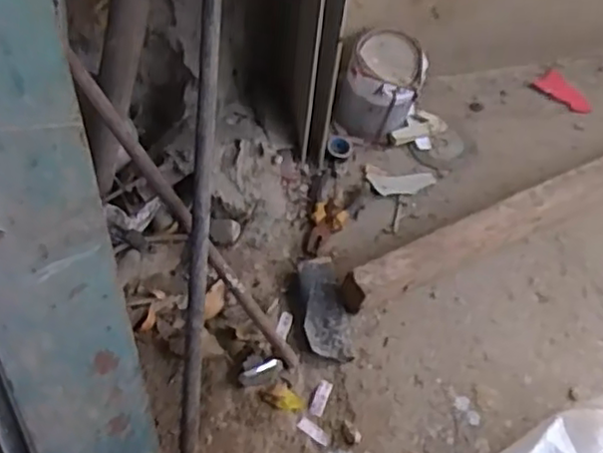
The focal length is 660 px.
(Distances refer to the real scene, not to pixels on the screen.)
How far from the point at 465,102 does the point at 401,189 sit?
8.51 inches

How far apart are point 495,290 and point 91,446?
61.5cm

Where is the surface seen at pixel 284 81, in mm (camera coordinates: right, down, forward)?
(-27, -210, 976)

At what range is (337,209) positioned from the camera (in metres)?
0.971

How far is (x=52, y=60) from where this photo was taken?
36.5cm

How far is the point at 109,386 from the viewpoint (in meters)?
0.497

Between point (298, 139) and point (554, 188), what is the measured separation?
35.7cm

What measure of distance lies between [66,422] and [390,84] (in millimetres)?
670

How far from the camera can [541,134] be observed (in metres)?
1.089

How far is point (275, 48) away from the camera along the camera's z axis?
0.960 metres

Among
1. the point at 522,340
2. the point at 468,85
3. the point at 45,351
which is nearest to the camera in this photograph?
the point at 45,351

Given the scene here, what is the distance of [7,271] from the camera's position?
407mm

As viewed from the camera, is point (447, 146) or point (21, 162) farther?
point (447, 146)

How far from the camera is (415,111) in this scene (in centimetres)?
109.1

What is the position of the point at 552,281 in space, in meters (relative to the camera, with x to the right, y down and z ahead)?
(0.339, 0.078, 0.961)

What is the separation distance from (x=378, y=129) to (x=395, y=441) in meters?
0.475

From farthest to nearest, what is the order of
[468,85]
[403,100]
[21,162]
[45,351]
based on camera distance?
[468,85] → [403,100] → [45,351] → [21,162]

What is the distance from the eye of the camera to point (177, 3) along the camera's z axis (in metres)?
0.878

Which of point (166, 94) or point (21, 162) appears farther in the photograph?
point (166, 94)

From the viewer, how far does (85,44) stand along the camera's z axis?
901 mm

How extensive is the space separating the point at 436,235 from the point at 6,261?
60.5 cm

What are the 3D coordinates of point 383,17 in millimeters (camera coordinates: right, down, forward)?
(113, -300, 994)
